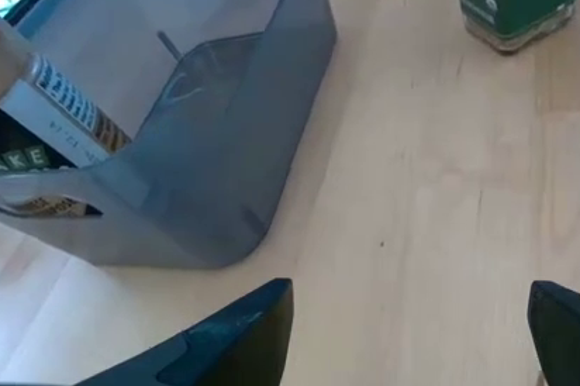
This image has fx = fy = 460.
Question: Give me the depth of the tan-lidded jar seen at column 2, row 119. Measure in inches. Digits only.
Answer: 6.4

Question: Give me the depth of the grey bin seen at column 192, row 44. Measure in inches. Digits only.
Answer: 12.6

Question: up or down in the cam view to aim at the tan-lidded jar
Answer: up

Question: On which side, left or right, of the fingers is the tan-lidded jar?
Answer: left

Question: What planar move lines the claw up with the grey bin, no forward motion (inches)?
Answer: 5.0 left; 2.5 up

